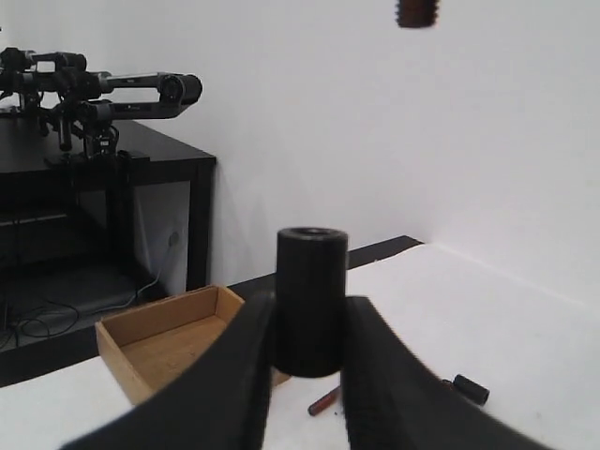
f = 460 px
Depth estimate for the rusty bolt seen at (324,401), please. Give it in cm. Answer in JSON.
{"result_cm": 45.7}
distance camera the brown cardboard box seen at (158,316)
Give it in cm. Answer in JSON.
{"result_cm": 54.2}
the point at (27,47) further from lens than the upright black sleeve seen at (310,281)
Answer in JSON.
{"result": true}
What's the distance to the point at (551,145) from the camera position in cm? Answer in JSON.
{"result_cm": 71.0}
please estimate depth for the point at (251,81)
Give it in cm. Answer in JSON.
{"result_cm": 126.5}
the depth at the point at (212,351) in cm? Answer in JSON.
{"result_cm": 8.7}
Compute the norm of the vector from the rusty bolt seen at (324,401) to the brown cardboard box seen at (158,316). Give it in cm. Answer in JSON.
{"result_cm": 21.7}
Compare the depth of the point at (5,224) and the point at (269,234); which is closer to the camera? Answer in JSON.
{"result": "point at (269,234)"}
